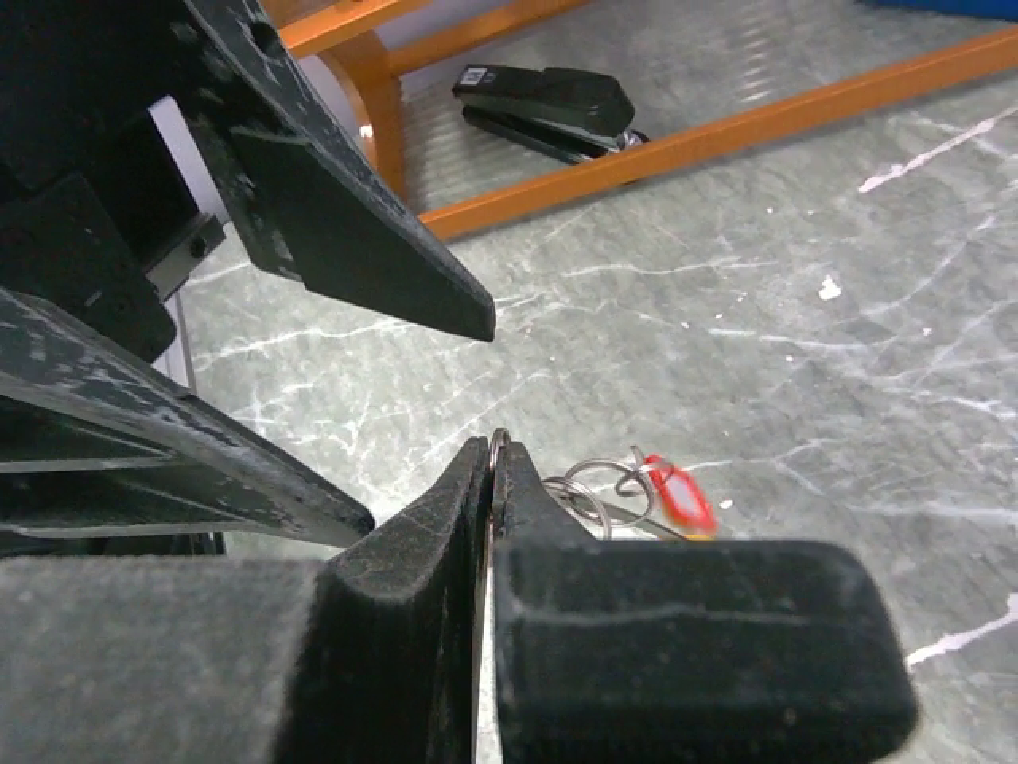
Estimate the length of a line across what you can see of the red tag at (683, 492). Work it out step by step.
True span ≈ 2.1 cm
Endpoints: (664, 505), (696, 484)
Span in the image = √((696 - 664)² + (505 - 484)²) = 38 px
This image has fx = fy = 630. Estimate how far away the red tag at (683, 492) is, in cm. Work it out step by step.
Depth = focal length × true span / span in the image = 630 × 2.1 / 38 = 34.8 cm
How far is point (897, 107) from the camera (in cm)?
37.4
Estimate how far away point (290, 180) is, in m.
0.147
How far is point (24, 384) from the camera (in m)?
0.096
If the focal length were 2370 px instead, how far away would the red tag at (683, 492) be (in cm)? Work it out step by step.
Depth = focal length × true span / span in the image = 2370 × 2.1 / 38 = 131.0 cm
